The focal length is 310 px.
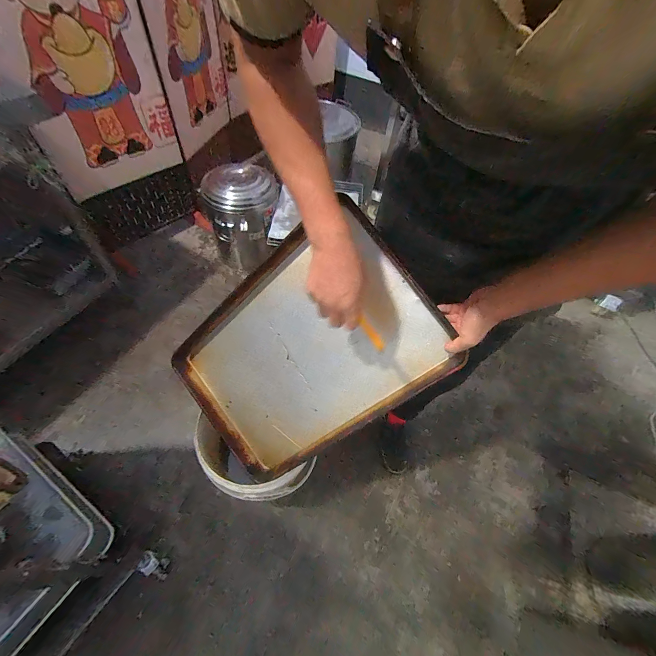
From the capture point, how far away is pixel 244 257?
1534 mm

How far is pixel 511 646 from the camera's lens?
32.69 inches

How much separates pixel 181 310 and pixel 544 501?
1.661m

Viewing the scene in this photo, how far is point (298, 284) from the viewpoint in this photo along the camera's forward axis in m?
0.691

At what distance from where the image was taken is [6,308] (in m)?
1.015

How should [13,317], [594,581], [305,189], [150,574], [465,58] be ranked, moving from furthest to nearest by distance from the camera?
[13,317]
[594,581]
[150,574]
[305,189]
[465,58]

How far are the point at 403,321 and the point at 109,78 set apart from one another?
54.99 inches

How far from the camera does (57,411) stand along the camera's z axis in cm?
114.1

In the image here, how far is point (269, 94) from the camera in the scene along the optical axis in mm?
392

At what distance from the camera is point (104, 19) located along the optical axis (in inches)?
39.05

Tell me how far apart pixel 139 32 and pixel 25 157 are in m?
0.597

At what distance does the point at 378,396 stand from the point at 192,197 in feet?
5.136

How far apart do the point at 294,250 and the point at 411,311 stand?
279 millimetres

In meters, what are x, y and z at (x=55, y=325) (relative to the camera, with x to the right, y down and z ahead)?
(-1.066, -0.009, 1.195)

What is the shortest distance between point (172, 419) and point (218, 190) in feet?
3.240

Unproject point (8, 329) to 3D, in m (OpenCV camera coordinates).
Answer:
(-1.084, 0.004, 1.039)

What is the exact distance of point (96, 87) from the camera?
43.67 inches

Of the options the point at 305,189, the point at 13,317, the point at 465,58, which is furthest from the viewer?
the point at 13,317

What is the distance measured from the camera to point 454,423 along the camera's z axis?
1.238 m

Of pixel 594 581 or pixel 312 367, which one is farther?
pixel 594 581

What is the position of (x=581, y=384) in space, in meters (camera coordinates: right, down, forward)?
(1.196, 0.267, 1.443)

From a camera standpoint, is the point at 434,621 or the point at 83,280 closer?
the point at 434,621
